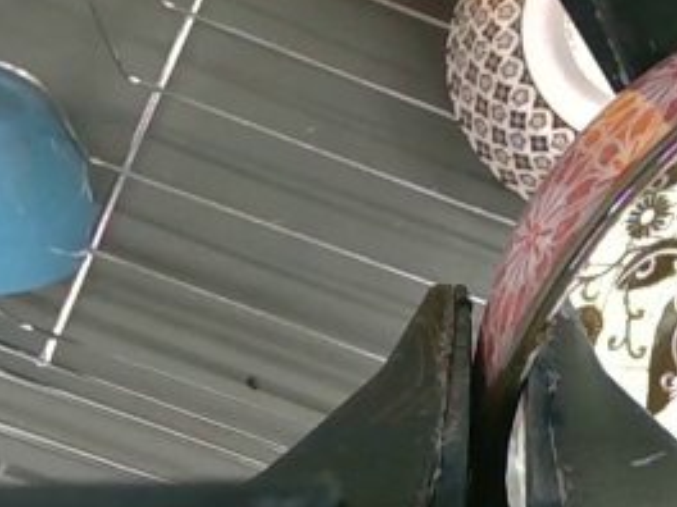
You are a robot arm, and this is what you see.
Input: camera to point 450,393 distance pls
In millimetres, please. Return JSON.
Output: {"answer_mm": 102}
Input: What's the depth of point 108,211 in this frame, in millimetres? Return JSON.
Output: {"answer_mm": 383}
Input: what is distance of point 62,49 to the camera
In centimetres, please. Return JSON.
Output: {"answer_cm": 38.6}
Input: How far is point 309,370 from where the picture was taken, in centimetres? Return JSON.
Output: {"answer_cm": 37.9}
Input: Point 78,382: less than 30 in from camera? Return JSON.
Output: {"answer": true}
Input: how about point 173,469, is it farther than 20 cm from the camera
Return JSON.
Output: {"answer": true}
